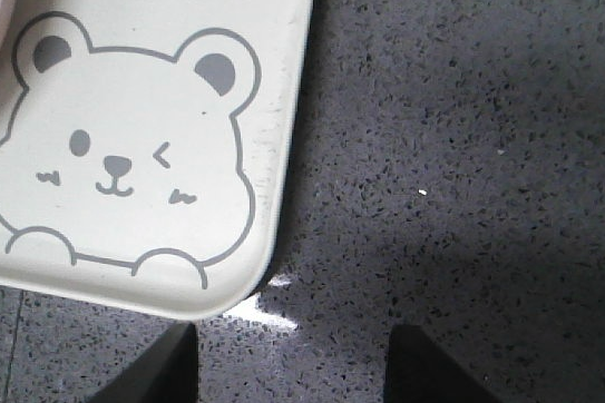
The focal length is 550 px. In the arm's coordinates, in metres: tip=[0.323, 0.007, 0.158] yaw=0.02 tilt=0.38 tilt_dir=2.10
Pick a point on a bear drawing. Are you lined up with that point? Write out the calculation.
Bear drawing: pixel (123, 157)
Going straight down, the gripper lands at: (334, 300)
Gap right in the picture ≈ -0.085 m
Gap up in the picture ≈ 0.052 m
Picture right, in the arm's axes = (cos(yaw), sin(yaw)) = (cos(0.02), sin(0.02)) = (1.000, 0.020)
Picture up, in the arm's axes = (-sin(yaw), cos(yaw)) = (-0.020, 1.000)
Move = gap right * picture right + gap up * picture up = -0.085 * (1.000, 0.020) + 0.052 * (-0.020, 1.000) = (-0.086, 0.050) m
Goal = tip + move = (0.323, 0.007) + (-0.086, 0.050) = (0.237, 0.057) m
Distance to move = sqrt((-0.086)^2 + 0.050^2) = 0.099 m
Lined up (within 0.02 m)? 0.099 >= 0.02, so no
